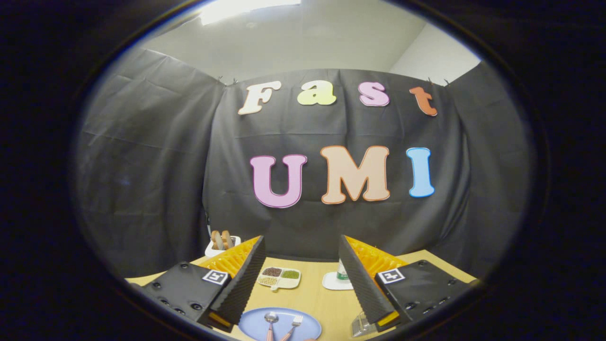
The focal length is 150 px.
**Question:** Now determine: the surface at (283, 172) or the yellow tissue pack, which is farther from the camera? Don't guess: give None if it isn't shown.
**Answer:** None

**Question:** Taking depth into account, what's the distance between the white divided dish @ (279, 278) and the surface at (344, 283)? Don't guess: give None if it isn't shown.
**Answer:** 24.8 centimetres

